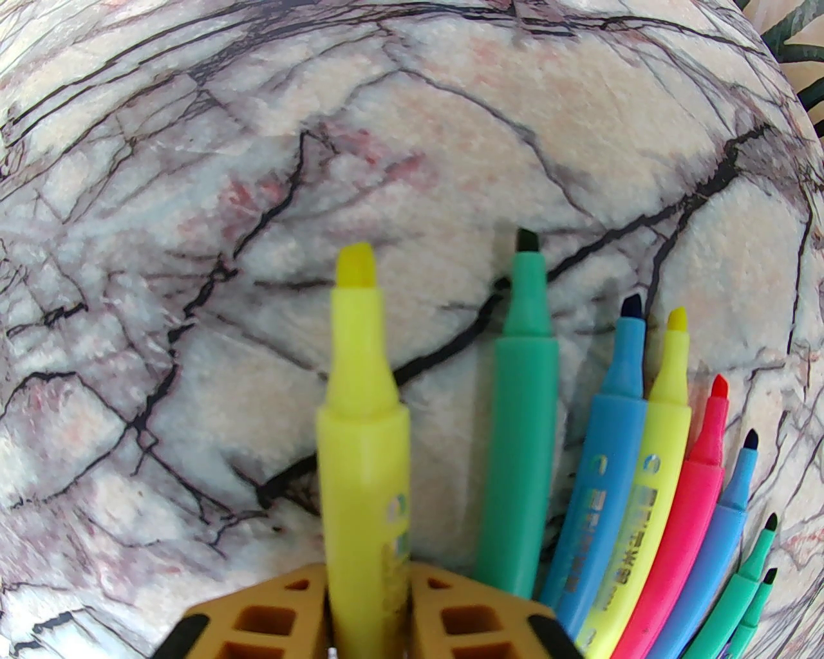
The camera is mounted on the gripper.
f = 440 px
Pushing the pink pen located at [698, 482] from its right side in the image, would it travel toward the middle or the edge of the photo?
=> the middle
To back off from the pink pen located at [698, 482], should the gripper head right or left in the camera's view?
=> left
